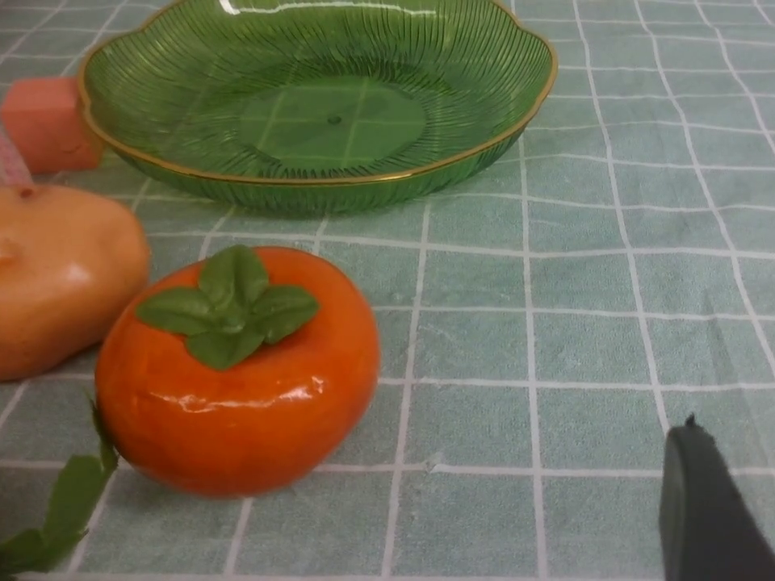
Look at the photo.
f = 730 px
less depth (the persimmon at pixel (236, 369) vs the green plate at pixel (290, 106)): persimmon
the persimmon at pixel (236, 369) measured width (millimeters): 87
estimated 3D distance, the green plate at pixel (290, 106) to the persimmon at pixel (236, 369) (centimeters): 27.2
